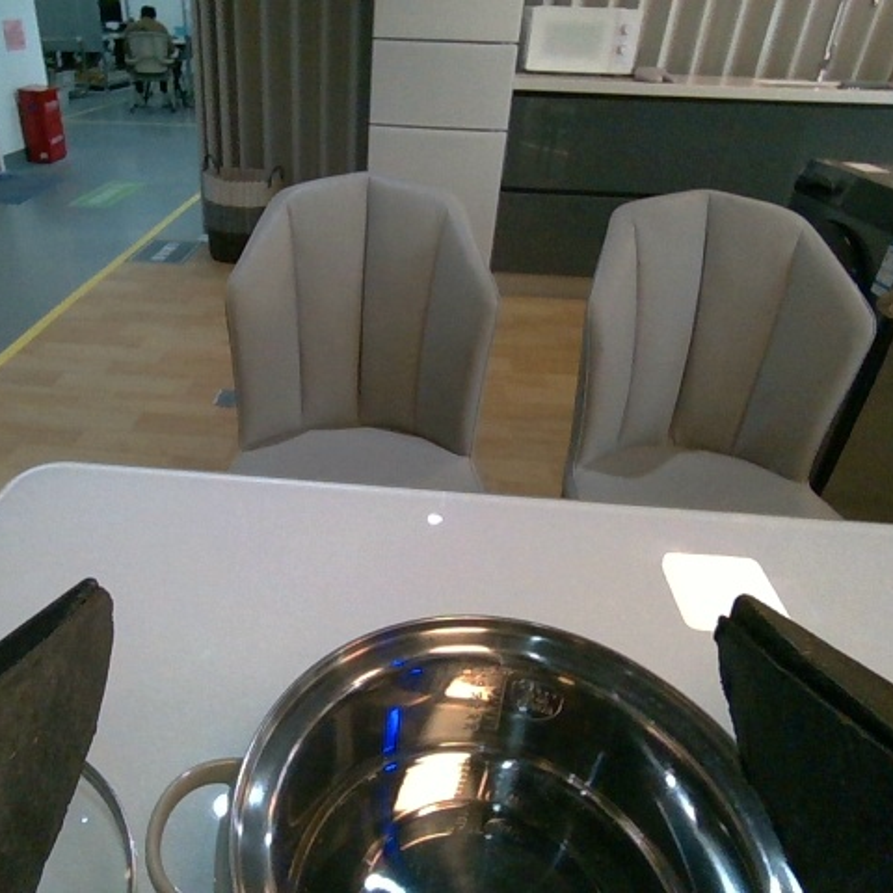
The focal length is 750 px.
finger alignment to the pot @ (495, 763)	0.075 metres to the right and 0.284 metres down.
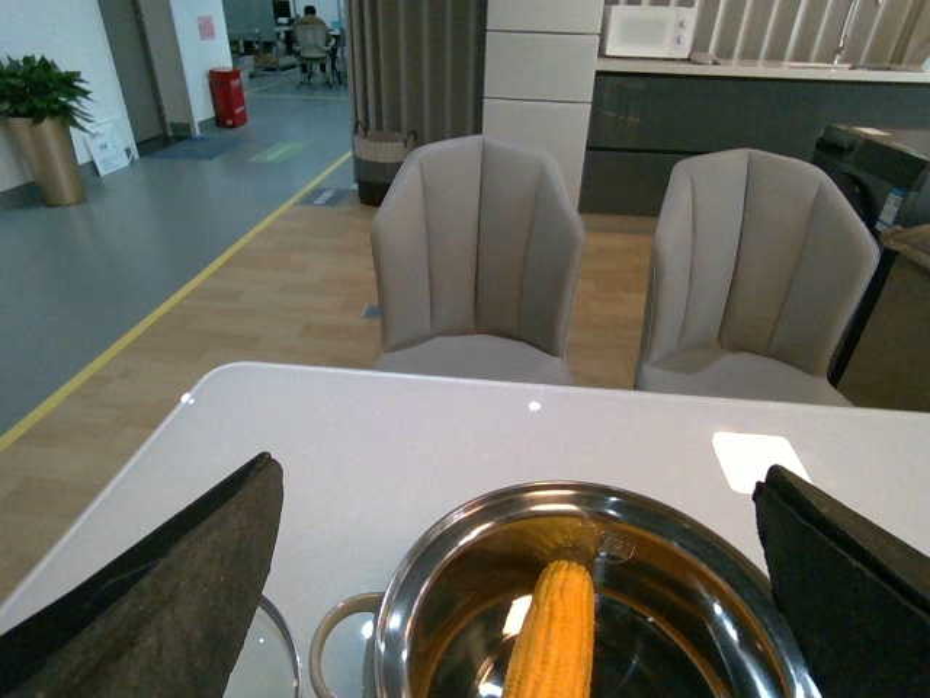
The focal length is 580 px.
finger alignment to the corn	0.043 metres to the right and 0.234 metres down.
